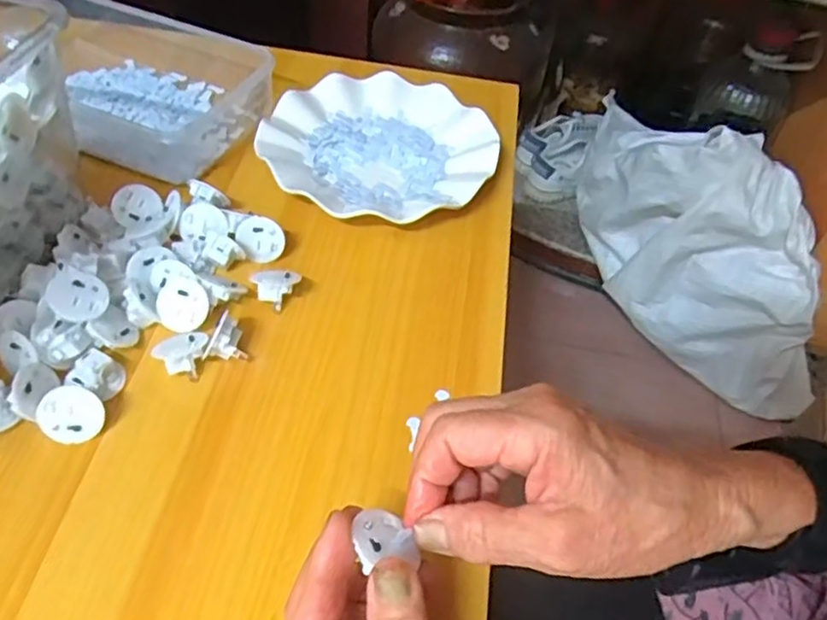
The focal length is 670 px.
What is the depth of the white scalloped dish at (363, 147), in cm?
54.6
